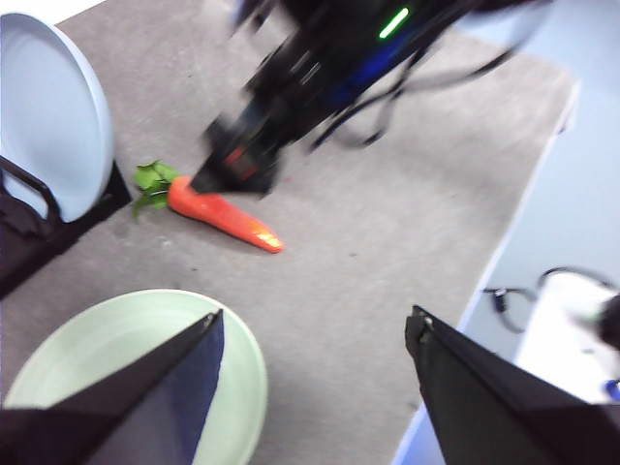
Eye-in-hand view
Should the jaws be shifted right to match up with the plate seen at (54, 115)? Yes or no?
No
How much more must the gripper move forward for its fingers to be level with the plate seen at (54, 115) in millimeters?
347
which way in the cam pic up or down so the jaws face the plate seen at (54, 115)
up
